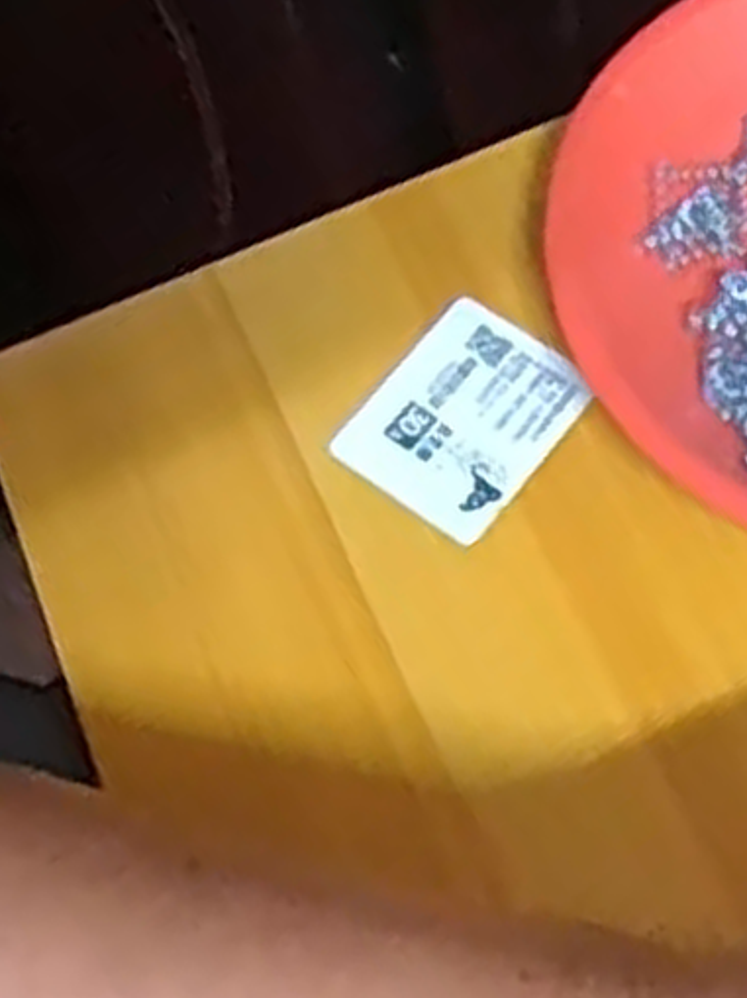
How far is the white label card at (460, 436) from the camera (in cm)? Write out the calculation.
Edge pixels: (532, 335), (395, 502)
Actual span ≈ 5.8 cm
Apparent span = √((532 − 395)² + (502 − 335)²) = 216 px
Focal length ≈ 1570 px
Depth = focal length × actual span ÷ apparent span = 1570 × 5.8 ÷ 216 = 42.2 cm
